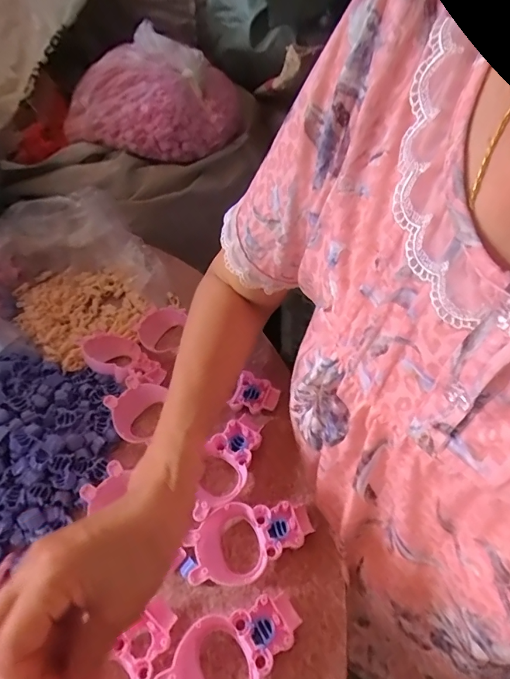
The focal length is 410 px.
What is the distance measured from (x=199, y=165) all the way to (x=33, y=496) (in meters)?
0.562

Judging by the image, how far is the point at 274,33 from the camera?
2.555ft

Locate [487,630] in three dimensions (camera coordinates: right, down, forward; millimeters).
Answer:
(134, 168, 239)

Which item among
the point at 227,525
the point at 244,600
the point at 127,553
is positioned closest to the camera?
the point at 127,553

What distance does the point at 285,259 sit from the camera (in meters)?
0.322

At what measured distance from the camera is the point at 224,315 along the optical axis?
0.375 m

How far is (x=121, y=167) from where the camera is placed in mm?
666

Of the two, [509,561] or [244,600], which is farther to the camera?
[244,600]

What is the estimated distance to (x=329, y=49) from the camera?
0.232 meters

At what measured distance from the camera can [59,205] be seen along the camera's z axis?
0.520 metres

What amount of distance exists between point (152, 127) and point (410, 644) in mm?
729

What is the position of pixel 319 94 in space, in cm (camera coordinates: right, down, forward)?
(3.7, -14.2, 24.0)

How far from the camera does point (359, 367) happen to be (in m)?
0.240

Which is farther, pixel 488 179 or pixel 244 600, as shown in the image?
pixel 244 600

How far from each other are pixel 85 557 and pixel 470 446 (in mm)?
206

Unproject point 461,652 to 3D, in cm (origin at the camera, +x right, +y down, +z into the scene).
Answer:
(13.8, 21.0, 27.7)

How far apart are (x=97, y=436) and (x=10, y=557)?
11.7 cm

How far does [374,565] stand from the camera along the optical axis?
309mm

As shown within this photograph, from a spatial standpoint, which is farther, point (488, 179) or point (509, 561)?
point (509, 561)

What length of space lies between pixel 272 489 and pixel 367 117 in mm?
308

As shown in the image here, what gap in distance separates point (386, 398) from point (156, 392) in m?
0.266

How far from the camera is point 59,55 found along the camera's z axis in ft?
2.999

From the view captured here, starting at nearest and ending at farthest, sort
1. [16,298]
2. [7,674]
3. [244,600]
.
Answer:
[7,674] → [244,600] → [16,298]
